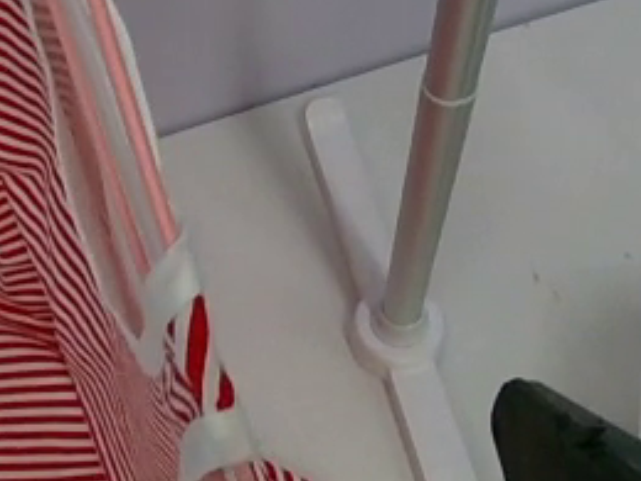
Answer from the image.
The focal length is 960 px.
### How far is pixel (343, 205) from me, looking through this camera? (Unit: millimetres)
Roughly 652 mm.

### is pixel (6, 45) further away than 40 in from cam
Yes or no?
No.

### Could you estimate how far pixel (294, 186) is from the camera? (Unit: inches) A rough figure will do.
Roughly 27 in.

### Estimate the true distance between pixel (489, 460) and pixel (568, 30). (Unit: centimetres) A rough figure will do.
Roughly 36 cm.

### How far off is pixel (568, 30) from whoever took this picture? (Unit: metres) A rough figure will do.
Roughly 0.77 m.

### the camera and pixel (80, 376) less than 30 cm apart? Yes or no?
No.

